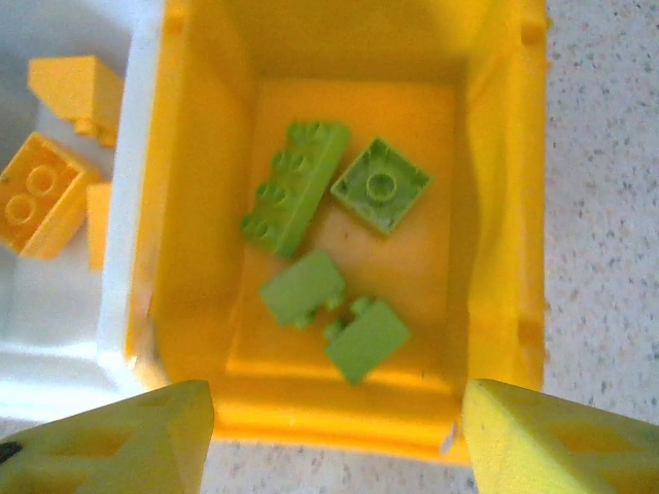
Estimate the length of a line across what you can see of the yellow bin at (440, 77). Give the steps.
Physical size ≈ 12.0 cm
Opposite edges: (139, 226), (542, 232)
Size in pixels = √((542 − 139)² + (232 − 226)²) = 403 px
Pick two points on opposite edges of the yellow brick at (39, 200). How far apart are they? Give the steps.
Physical size ≈ 5.0 cm
Opposite edges: (13, 249), (68, 150)
Size in pixels = √((68 − 13)² + (249 − 150)²) = 113 px
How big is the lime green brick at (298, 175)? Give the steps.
Physical size ≈ 5.9 cm
Opposite edges: (263, 246), (325, 121)
Size in pixels = √((325 − 263)² + (246 − 121)²) = 140 px
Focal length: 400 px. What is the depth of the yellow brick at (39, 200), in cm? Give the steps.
Depth = focal length × physical size / size in pixels = 400 × 5.0 / 113 = 17.7 cm
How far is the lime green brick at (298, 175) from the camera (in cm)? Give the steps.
Depth = focal length × physical size / size in pixels = 400 × 5.9 / 140 = 16.9 cm
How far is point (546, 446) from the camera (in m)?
0.061
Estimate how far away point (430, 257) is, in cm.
19.0
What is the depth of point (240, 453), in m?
0.192
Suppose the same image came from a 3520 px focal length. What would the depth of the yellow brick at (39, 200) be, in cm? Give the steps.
Depth = focal length × physical size / size in pixels = 3520 × 5.0 / 113 = 155.8 cm
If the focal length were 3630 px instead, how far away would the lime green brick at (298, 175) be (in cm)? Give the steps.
Depth = focal length × physical size / size in pixels = 3630 × 5.9 / 140 = 153.0 cm
